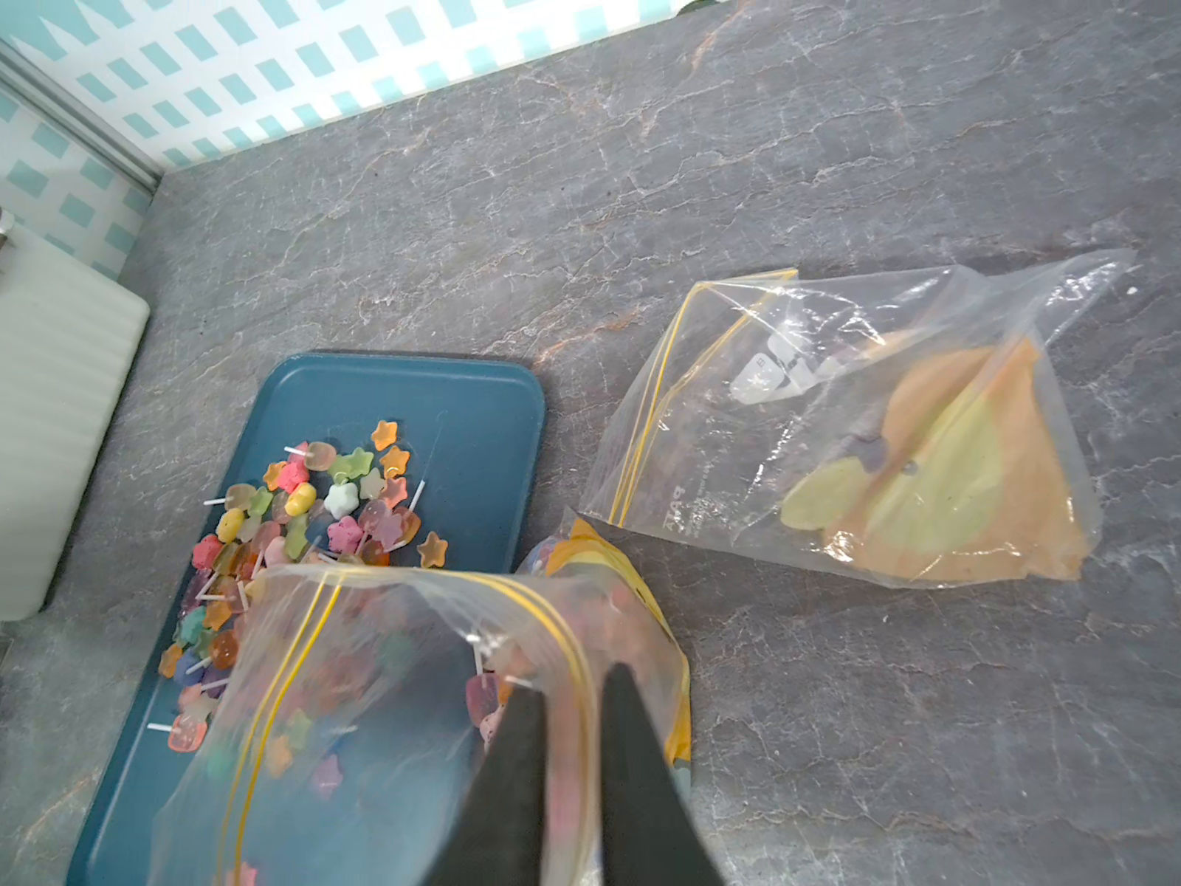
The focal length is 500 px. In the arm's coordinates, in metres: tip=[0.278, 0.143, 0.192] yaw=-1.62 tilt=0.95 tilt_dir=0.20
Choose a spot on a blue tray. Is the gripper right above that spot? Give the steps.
Blue tray: at (468, 407)
Spot straight below the gripper: (570, 712)
Offset right in the image ≈ -0.138 m
Offset up in the image ≈ 0.169 m
Image right, in the arm's axes = (cos(yaw), sin(yaw)) = (cos(-1.62), sin(-1.62)) = (-0.049, -0.999)
Image up, in the arm's axes = (-sin(yaw), cos(yaw)) = (0.999, -0.049)
Move = offset right × image right + offset up × image up = -0.138 × (-0.049, -0.999) + 0.169 × (0.999, -0.049) = (0.176, 0.130) m
Goal = tip + move = (0.278, 0.143) + (0.176, 0.130) = (0.454, 0.273) m
Distance to move = √(0.176² + 0.130²) = 0.219 m
Lined up (within 0.02 m)? 0.219 ≥ 0.02, so no
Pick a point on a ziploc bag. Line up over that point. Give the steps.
Ziploc bag: at (841, 422)
Spot straight below the gripper: (570, 712)
Offset right in the image ≈ 0.096 m
Offset up in the image ≈ 0.125 m
Image right, in the arm's axes = (cos(yaw), sin(yaw)) = (cos(-1.62), sin(-1.62)) = (-0.049, -0.999)
Image up, in the arm's axes = (-sin(yaw), cos(yaw)) = (0.999, -0.049)
Move = offset right × image right + offset up × image up = 0.096 × (-0.049, -0.999) + 0.125 × (0.999, -0.049) = (0.120, -0.102) m
Goal = tip + move = (0.278, 0.143) + (0.120, -0.102) = (0.398, 0.041) m
Distance to move = √(0.120² + (-0.102)²) = 0.157 m
Lined up already (within 0.02 m)? 0.157 ≥ 0.02, so no
